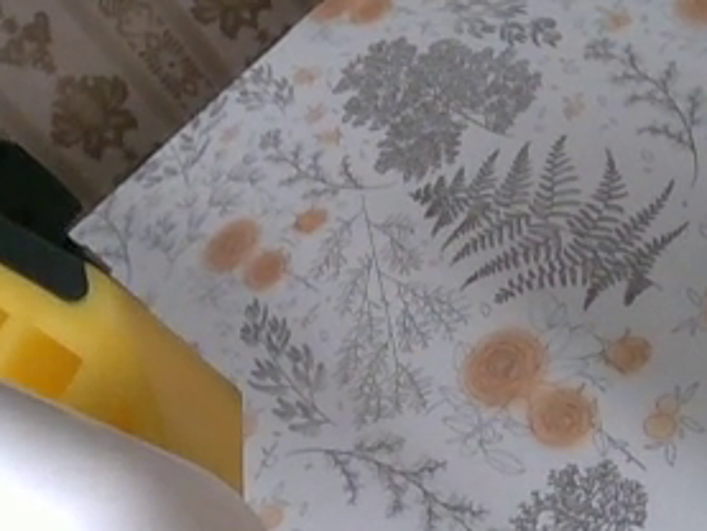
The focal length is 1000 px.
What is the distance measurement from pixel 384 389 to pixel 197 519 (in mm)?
395

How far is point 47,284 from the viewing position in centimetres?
13.3

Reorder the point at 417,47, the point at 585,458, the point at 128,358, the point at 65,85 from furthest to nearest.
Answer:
the point at 65,85, the point at 417,47, the point at 585,458, the point at 128,358

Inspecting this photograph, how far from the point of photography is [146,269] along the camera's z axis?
63.4 cm

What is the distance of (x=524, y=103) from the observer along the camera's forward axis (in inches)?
21.95

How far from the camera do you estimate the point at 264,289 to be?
56.7 cm

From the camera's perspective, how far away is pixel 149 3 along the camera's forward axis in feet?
2.440

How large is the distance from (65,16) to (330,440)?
1.332ft

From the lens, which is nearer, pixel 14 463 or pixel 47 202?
pixel 14 463

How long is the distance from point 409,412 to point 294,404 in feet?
0.223

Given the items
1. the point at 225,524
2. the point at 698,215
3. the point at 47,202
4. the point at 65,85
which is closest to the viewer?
the point at 225,524

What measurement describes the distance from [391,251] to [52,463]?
17.53 inches

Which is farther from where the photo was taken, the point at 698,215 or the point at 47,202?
the point at 698,215

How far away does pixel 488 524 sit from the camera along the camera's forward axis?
1.347ft

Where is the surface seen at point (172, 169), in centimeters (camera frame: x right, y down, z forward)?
(-12.6, -6.6, 69.3)

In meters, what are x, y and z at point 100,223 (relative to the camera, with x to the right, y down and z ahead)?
(-0.176, -0.029, 0.696)

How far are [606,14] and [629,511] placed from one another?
0.997 ft

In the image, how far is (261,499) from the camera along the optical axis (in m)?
0.476

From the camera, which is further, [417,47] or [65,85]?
[65,85]

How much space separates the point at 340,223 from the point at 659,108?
18.3 centimetres

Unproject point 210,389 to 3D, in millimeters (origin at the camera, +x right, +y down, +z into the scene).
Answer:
(-20, 17, 137)

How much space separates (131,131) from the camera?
78.2cm

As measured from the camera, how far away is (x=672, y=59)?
0.522 meters
